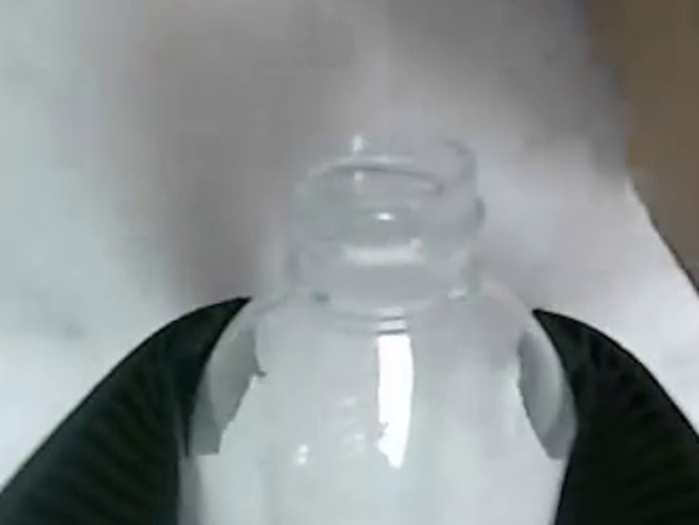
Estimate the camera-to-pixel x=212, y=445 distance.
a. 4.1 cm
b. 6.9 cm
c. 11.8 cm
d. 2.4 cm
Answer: c
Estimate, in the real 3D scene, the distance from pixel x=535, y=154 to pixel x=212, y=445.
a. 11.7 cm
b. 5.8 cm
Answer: b
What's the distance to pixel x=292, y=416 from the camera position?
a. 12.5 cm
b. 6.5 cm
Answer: a
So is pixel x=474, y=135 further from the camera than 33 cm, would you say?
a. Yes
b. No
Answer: b
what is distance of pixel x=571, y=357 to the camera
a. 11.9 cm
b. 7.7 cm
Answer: a
